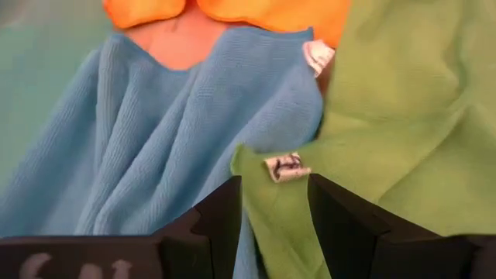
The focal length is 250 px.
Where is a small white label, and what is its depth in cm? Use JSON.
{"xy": [318, 53], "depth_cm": 18.0}
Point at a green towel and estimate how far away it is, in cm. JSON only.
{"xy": [404, 148], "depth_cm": 15.5}
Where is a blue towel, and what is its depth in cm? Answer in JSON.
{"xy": [126, 161], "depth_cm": 15.6}
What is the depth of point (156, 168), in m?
0.147
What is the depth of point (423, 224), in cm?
13.5
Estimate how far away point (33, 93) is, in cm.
22.6
